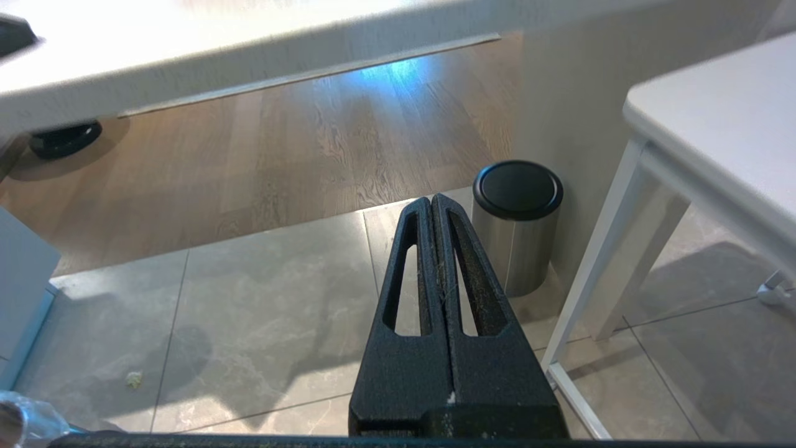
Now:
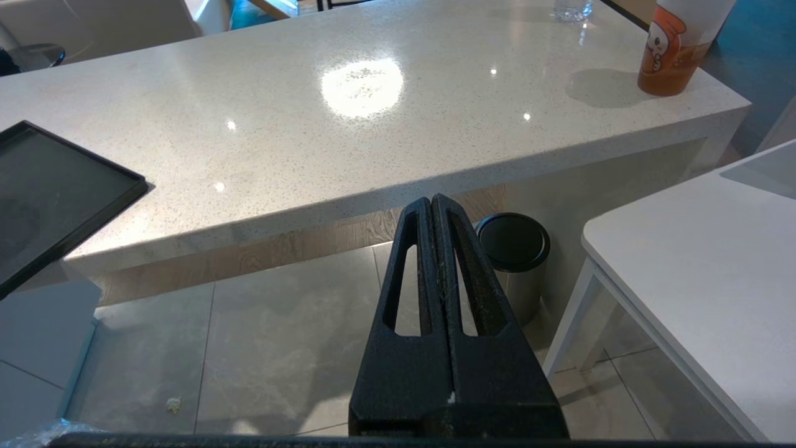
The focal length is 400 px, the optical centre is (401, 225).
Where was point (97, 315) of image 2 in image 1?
[56, 283]
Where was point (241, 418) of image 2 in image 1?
[209, 393]
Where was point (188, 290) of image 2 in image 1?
[159, 257]
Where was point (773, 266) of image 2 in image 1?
out of view
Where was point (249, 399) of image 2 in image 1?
[220, 372]
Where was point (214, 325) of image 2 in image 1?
[186, 293]
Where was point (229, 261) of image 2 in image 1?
[206, 227]
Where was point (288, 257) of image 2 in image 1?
[271, 222]
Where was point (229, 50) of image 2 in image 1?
out of view
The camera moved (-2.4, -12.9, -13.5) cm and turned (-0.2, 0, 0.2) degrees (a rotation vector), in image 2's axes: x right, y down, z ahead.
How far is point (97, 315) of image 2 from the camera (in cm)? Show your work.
Same point in image 1: (56, 283)
Lens distortion: small
With the camera's turn undone = (56, 283) rotated by (0.2, 0, -0.2) degrees = (56, 283)
Disparity in x = 56 - 97 = -41 px
Pixels from centre = 56 - 401 = -345 px
Depth = (focal length * move right - pixels from centre * move ahead) / disparity = (400 * (-2.4) - (-345) * (-13.5)) / (-41) = (-960 - 4657.5) / (-41) = -5617.5 / (-41) = 137.0 cm
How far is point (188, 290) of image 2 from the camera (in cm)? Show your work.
Same point in image 1: (159, 257)
Lens distortion: small
With the camera's turn undone = (159, 257) rotated by (0.2, 0, -0.2) degrees = (159, 256)
Disparity in y = 256 - 290 = -34 px
Pixels from centre = 256 - 225 = 31 px
Depth = (focal length * move down - pixels from centre * move ahead) / disparity = (400 * (-12.9) - 31 * (-13.5)) / (-34) = (-5160 - (-418.5)) / (-34) = -4741.5 / (-34) = 139.5 cm
